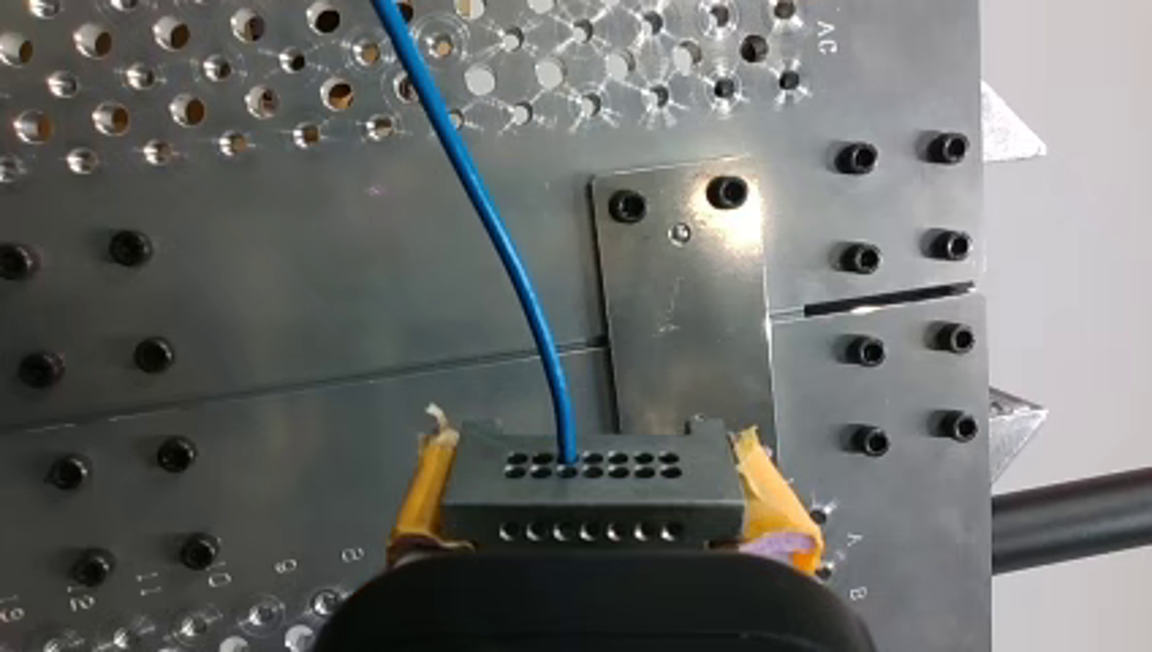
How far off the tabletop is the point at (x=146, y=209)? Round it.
0.00 meters.
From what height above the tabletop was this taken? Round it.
0.24 meters.
